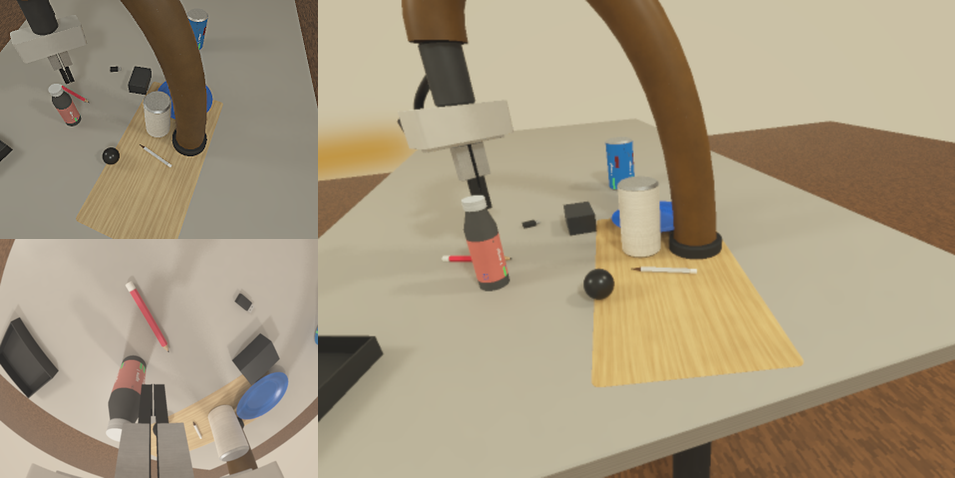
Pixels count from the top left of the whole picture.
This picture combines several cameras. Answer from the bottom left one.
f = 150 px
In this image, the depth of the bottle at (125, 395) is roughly 6 in.
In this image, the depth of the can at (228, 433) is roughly 10 in.
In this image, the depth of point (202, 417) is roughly 13 in.
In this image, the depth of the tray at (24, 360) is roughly 10 in.
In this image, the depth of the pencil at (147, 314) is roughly 8 in.
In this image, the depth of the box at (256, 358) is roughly 8 in.
